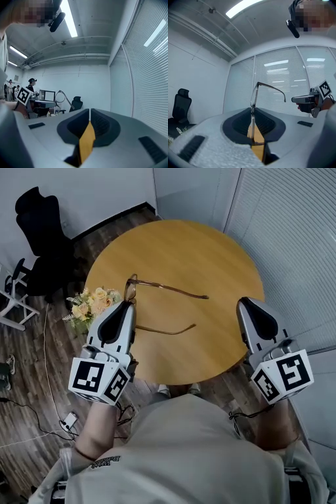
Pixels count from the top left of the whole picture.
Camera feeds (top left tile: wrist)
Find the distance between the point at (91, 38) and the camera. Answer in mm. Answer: 1812 millimeters
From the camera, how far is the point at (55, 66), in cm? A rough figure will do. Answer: 270 centimeters
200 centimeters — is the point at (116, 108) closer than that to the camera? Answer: yes
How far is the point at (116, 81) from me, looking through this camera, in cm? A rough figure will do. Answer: 122 centimeters
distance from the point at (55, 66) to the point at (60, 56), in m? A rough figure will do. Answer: 0.90 meters
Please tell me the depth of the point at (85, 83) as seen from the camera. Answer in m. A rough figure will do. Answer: 2.15 meters
